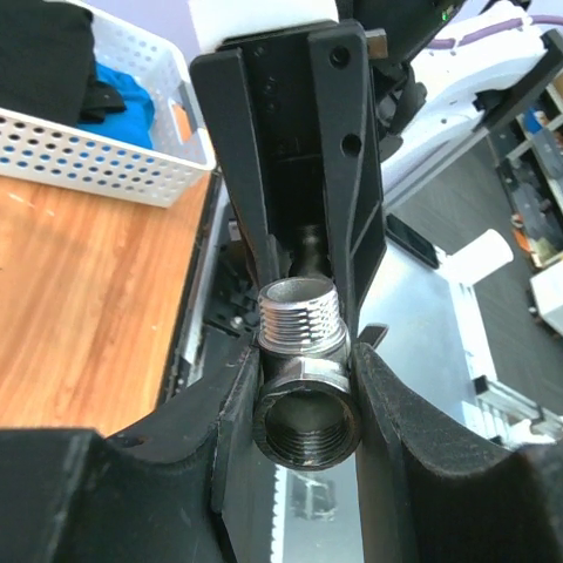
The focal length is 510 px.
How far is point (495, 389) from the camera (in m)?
0.839
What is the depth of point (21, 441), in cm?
3.4
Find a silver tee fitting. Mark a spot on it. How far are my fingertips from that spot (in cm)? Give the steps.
Where the fingertips would meet: at (309, 349), depth ~ 14.9 cm
Silver tee fitting: at (307, 434), depth ~ 12.5 cm
Forward = object depth - fingertip depth = 12.5 - 14.9 = -2.4 cm
Right of the fingertips ~ 0.0 cm
Down from the fingertips ~ 1.8 cm
Distance = sqrt(forward**2 + right**2 + down**2) = sqrt((-2.4)**2 + 0.0**2 + 1.8**2) = 3.0 cm
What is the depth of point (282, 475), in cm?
49.8
